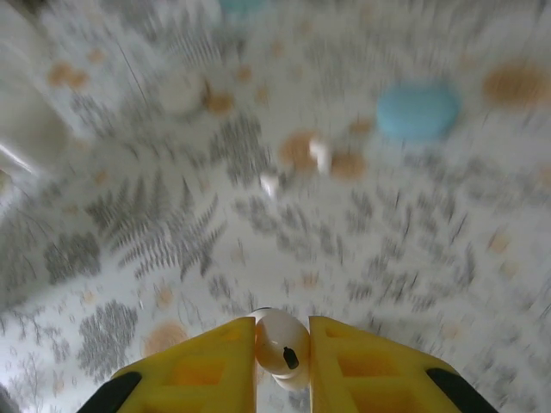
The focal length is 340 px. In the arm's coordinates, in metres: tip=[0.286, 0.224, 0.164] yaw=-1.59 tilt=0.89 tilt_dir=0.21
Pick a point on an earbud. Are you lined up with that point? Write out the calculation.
Earbud: at (280, 343)
Going straight down, the gripper lands at: (282, 334)
Error right in the picture ≈ 0.002 m
Error up in the picture ≈ -0.003 m
Picture right, in the arm's axes = (cos(yaw), sin(yaw)) = (cos(-1.59), sin(-1.59)) = (-0.019, -1.000)
Picture up, in the arm's axes = (-sin(yaw), cos(yaw)) = (1.000, -0.019)
Move = error right * picture right + error up * picture up = 0.002 * (-0.019, -1.000) + (-0.003) * (1.000, -0.019) = (-0.003, -0.002) m
Target = tip + move = (0.286, 0.224) + (-0.003, -0.002) = (0.283, 0.222) m
Length of the move = sqrt((-0.003)^2 + (-0.002)^2) = 0.004 m
Lined up (within 0.02 m)? 0.004 < 0.02, so yes
